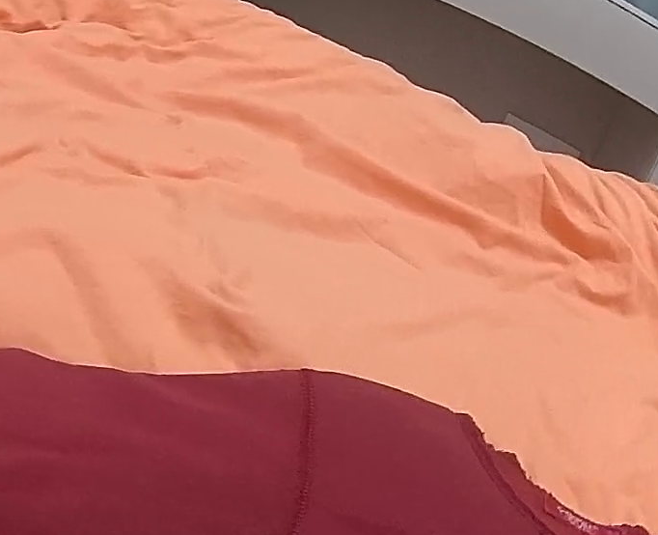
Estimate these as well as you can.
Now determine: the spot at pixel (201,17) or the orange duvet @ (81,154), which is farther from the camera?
My answer is the spot at pixel (201,17).
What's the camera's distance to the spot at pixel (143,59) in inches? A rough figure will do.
36 inches.
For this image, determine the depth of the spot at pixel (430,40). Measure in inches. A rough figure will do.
Somewhere near 68 inches.
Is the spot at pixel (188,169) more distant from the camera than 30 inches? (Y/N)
N.
